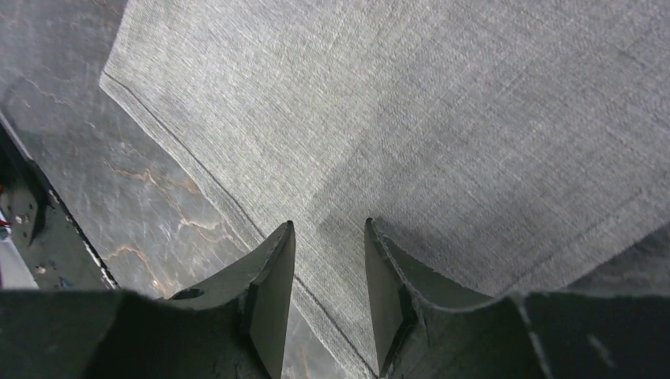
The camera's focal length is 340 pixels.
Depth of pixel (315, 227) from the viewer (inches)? 6.6 in
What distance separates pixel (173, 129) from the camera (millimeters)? 212 mm
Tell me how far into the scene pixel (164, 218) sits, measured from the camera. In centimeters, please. 23.5 cm
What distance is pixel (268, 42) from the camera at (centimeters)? 16.4 cm
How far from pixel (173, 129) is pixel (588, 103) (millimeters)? 209 mm
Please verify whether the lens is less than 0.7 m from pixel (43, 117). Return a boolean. true
